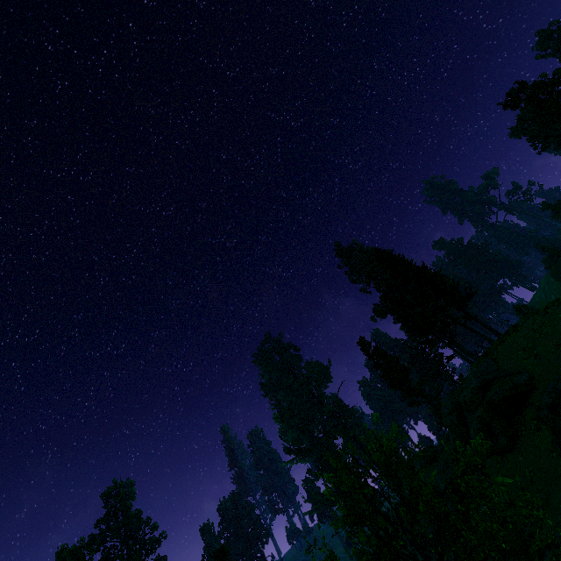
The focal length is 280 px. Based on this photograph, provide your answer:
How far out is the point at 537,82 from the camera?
37.4m

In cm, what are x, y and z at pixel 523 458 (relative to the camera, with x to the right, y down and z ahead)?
(1669, 1218, 1925)

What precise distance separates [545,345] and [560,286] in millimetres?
56539

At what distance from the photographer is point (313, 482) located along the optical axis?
7862 centimetres

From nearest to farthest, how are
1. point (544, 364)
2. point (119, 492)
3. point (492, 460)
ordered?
point (544, 364), point (492, 460), point (119, 492)

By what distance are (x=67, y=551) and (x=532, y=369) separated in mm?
92078

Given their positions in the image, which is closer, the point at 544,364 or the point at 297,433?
the point at 544,364

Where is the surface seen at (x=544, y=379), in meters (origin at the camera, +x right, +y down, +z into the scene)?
(17.52, 6.59, 18.59)

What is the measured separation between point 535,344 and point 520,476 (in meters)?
9.28

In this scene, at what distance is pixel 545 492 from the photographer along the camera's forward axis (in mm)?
17375

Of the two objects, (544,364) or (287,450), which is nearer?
(544,364)

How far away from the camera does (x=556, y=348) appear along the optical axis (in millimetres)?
18703

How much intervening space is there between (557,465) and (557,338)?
774cm

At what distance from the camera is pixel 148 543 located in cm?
7019

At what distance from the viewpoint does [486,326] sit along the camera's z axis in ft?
90.1

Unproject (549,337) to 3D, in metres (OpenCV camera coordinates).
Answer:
(18.68, 3.99, 19.50)

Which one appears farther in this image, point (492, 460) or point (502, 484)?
point (492, 460)

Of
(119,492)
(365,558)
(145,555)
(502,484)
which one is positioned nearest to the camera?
(365,558)

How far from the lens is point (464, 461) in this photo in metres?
7.41

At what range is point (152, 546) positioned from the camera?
229 ft

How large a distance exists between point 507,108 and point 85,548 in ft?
398

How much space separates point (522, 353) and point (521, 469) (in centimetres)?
796

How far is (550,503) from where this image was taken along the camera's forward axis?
16812mm
